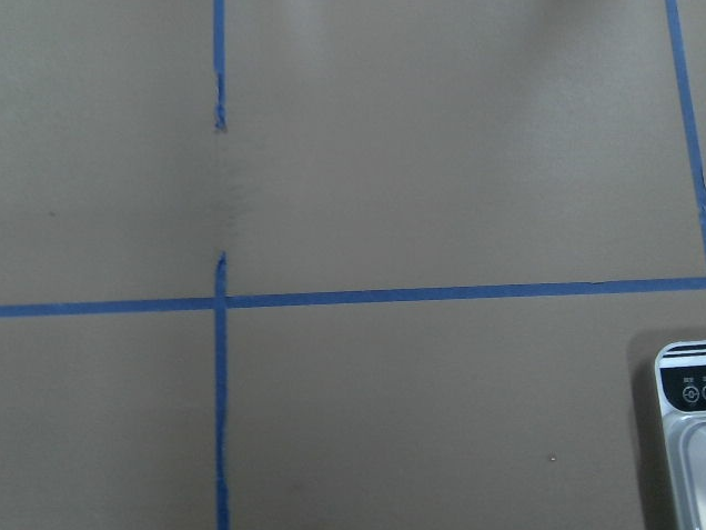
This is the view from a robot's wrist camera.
If you stretched a string from point column 294, row 401 straight to point column 449, row 301, how long would it be, in cm?
14.7 centimetres
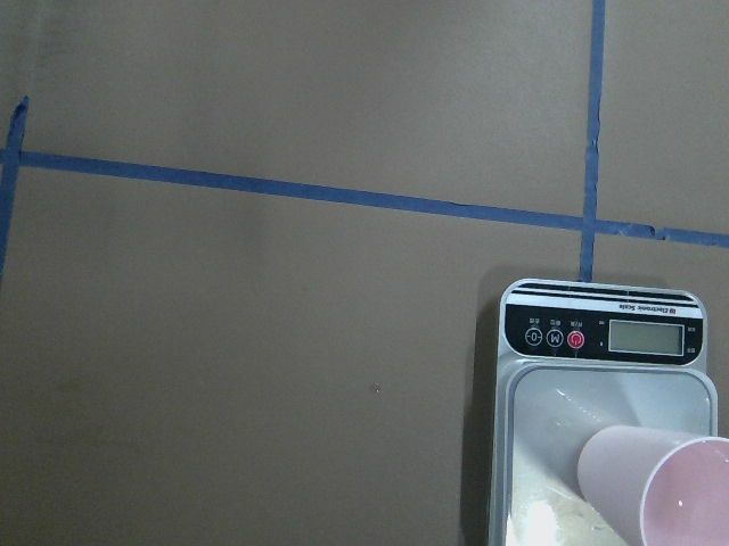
If you stretched a string from point column 579, row 207 straight to point column 287, row 520, how long would it be, in cm?
29.8 centimetres
